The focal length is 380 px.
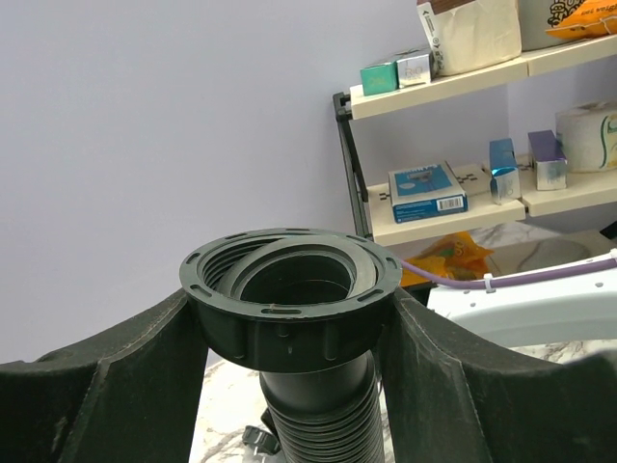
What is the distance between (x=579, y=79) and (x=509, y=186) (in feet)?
1.211

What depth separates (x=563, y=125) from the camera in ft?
2.030

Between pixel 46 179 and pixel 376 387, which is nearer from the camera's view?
pixel 376 387

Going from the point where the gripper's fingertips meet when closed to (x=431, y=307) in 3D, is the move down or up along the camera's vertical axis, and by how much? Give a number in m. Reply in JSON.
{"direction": "down", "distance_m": 0.048}

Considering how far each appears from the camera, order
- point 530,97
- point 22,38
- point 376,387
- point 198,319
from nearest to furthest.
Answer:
point 198,319, point 376,387, point 22,38, point 530,97

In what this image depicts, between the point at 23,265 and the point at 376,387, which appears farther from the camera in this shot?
the point at 23,265

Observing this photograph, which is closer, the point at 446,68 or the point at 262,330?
the point at 262,330

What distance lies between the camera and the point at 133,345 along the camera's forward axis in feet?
0.263

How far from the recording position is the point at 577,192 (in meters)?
0.556

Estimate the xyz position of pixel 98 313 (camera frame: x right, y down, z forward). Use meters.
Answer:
(-0.387, 0.142, 0.682)

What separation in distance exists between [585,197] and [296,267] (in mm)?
579

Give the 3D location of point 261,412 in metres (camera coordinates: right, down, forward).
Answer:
(-0.085, 0.303, 0.645)

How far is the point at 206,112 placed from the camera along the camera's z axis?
2.178 feet

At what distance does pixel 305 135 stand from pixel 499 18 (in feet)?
1.223

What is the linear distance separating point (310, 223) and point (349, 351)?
0.708 meters

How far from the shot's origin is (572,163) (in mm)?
622

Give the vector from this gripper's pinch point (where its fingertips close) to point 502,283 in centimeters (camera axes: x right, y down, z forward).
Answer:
(17.7, 2.3, 18.4)

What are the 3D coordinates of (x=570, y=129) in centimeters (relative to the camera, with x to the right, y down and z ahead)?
(42.2, -17.3, 60.8)

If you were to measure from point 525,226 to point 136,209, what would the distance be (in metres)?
0.849

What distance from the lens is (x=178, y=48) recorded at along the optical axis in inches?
24.42

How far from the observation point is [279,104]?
2.327 feet

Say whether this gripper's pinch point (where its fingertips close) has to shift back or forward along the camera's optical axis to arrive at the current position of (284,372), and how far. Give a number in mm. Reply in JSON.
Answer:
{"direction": "back", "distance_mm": 51}

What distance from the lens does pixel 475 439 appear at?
0.061m

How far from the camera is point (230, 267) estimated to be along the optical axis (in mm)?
132

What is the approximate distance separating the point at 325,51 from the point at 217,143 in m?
0.270

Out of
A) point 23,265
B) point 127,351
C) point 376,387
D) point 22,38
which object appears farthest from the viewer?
point 23,265

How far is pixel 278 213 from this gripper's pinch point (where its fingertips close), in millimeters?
627
